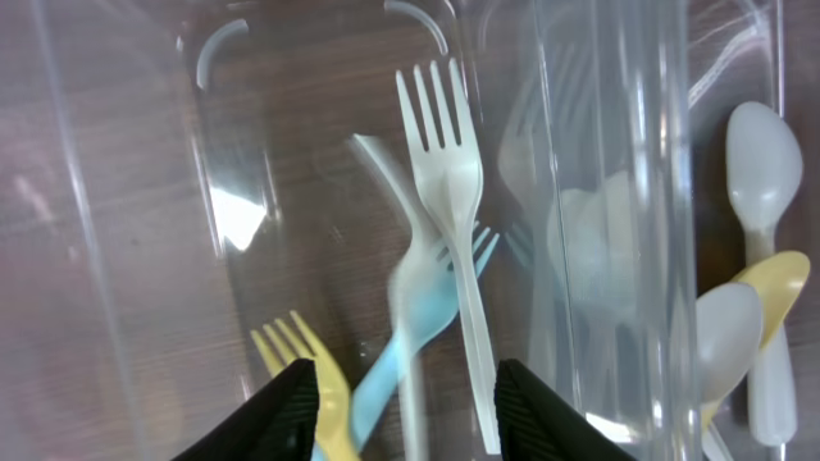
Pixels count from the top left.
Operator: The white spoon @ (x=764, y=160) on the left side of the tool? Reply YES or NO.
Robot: NO
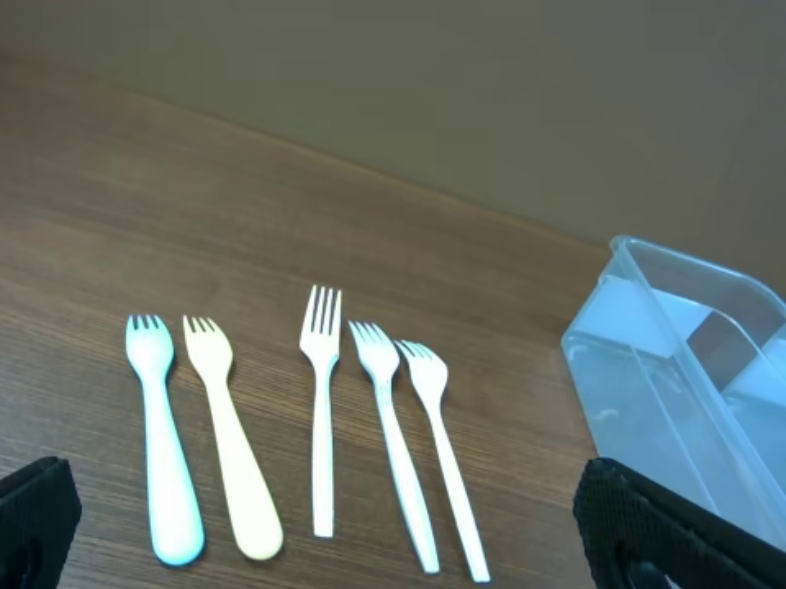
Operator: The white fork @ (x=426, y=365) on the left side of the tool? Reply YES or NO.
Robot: NO
